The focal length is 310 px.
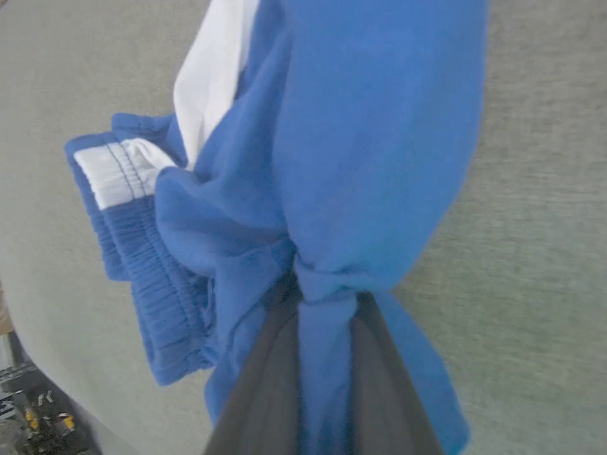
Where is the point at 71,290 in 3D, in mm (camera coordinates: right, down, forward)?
(-200, 55, 273)

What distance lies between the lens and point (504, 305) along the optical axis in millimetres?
110

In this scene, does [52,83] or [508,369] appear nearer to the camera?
[508,369]

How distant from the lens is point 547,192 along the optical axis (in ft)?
0.328

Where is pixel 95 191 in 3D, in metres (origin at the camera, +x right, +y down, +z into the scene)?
(-0.082, -0.014, 0.124)

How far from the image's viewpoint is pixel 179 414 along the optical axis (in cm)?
22.7

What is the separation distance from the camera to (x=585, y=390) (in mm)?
101

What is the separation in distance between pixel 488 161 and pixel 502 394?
88mm

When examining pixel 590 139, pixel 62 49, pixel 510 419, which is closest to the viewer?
pixel 590 139

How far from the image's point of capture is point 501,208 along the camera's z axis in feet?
0.351

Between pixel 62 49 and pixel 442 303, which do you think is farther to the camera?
pixel 62 49

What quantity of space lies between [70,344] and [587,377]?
0.379 meters

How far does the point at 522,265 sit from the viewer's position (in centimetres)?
10.6

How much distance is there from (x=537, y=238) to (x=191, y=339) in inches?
5.06

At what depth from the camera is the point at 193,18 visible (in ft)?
0.553

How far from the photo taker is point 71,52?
23.3 cm

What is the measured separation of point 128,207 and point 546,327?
161 millimetres

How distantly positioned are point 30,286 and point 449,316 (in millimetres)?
395

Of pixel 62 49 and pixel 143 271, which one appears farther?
pixel 62 49

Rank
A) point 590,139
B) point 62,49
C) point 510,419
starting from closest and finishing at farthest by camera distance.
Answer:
point 590,139
point 510,419
point 62,49

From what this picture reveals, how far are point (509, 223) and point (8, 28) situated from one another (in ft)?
1.469

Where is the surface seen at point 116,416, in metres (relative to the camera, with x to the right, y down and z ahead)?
(-0.170, 0.172, 0.284)

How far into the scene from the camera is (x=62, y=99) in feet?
0.798
